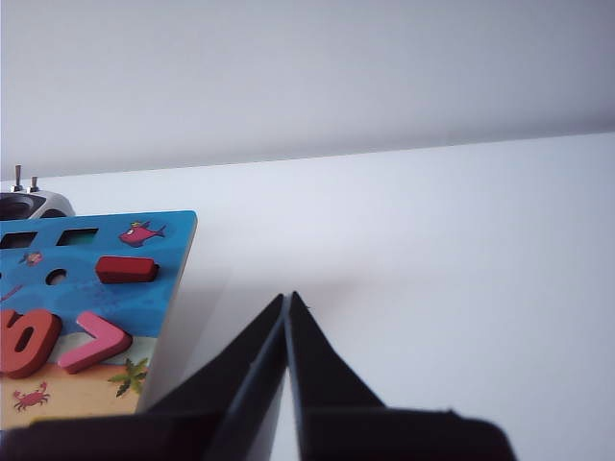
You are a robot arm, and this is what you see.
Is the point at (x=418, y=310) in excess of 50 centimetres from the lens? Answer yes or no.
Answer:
no
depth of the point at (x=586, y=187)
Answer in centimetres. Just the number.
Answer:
39.2
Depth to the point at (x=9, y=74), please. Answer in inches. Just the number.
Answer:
21.2
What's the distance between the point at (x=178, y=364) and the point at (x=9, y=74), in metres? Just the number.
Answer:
0.485
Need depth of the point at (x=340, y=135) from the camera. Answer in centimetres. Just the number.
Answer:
54.4
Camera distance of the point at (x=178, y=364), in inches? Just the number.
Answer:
10.5
